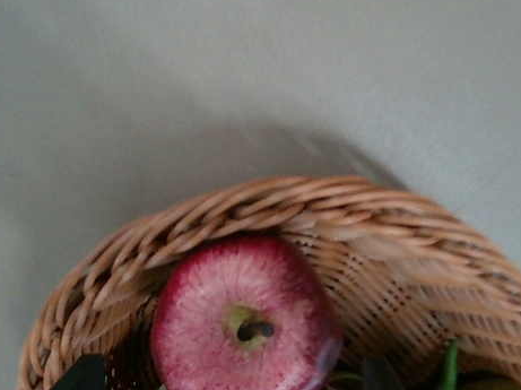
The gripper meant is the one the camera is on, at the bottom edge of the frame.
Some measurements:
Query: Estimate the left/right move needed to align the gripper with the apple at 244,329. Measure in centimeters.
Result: 0.5 cm to the right
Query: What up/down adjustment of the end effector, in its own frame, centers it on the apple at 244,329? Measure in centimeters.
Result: 2.3 cm up
